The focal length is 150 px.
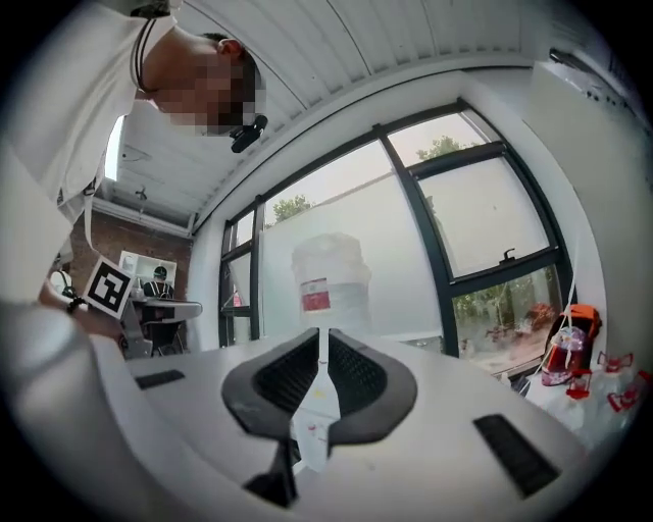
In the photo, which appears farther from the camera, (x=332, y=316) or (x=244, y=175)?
(x=244, y=175)

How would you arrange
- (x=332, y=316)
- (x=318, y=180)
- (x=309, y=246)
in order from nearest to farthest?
(x=332, y=316)
(x=309, y=246)
(x=318, y=180)

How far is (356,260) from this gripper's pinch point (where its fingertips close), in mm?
424

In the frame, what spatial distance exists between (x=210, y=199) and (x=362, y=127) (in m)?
2.487

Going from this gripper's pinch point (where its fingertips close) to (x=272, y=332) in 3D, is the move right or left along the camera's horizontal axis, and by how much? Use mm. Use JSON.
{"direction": "left", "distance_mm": 532}

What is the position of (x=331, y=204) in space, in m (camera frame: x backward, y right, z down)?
(-1.360, 0.050, -0.494)

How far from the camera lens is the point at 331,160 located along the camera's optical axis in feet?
4.790

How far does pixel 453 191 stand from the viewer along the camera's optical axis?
806 millimetres

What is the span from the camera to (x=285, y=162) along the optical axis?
5.008ft

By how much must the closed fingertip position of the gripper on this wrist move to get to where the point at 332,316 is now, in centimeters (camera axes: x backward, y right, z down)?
(-35.3, 2.7, 12.7)

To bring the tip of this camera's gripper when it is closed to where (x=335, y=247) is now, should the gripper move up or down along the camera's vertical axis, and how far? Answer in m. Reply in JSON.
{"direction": "up", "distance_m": 0.091}

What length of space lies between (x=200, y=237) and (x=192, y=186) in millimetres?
963

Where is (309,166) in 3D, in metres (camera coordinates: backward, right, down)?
(-1.584, -0.180, -1.037)

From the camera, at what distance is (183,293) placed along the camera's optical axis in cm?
232.5

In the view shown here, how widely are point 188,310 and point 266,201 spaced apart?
2.063 meters

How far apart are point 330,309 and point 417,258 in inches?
29.21

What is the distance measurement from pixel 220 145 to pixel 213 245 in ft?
4.846

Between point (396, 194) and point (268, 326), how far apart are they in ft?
5.592

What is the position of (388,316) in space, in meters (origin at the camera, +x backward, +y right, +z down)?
(-0.936, 0.410, 0.381)

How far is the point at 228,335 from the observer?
191.3 centimetres

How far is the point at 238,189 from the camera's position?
1.816 m

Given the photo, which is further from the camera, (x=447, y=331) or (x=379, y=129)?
(x=379, y=129)

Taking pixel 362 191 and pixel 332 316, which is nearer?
pixel 332 316

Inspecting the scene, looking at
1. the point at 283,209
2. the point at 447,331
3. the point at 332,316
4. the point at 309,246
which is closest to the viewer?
the point at 332,316

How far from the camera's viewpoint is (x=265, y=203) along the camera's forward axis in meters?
1.983

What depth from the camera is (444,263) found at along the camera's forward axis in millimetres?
758

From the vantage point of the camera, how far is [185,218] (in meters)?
2.486
